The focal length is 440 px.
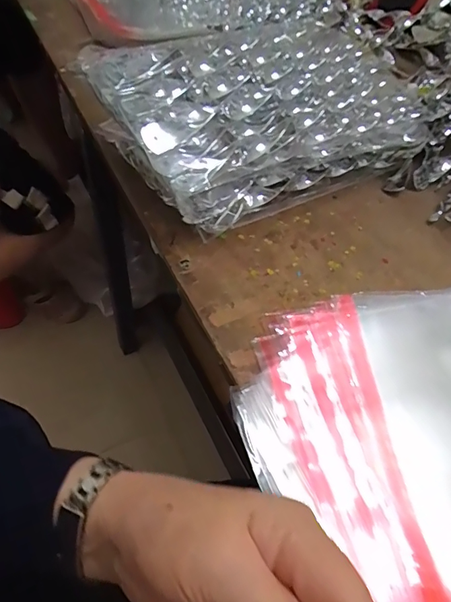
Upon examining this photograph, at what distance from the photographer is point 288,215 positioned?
44.6 cm

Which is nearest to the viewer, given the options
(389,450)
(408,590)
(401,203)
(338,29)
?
(408,590)

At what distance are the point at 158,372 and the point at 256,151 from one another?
33.40 inches

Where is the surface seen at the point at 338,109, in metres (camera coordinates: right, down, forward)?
(0.108, -0.184, 0.420)

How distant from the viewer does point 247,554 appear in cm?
16.7

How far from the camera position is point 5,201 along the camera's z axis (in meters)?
0.78

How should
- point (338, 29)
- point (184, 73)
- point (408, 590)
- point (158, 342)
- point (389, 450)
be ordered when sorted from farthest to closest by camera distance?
point (158, 342) → point (338, 29) → point (184, 73) → point (389, 450) → point (408, 590)

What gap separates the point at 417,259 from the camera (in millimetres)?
436

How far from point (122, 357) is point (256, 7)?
811 mm

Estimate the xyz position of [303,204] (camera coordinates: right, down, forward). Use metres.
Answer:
(0.082, -0.101, 0.459)

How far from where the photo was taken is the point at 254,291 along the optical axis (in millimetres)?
391

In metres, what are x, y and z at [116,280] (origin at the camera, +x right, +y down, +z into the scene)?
(-0.274, -0.052, 1.107)

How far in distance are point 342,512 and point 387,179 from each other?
37.3cm

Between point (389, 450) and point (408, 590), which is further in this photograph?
point (389, 450)

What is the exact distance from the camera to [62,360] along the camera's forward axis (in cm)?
113.0

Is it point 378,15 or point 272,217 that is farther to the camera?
point 378,15

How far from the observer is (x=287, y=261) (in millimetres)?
415

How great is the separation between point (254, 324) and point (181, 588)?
0.737 feet

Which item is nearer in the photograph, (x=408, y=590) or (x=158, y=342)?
(x=408, y=590)

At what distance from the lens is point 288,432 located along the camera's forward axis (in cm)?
30.7

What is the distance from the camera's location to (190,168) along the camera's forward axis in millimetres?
349

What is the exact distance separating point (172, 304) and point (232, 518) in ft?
2.86
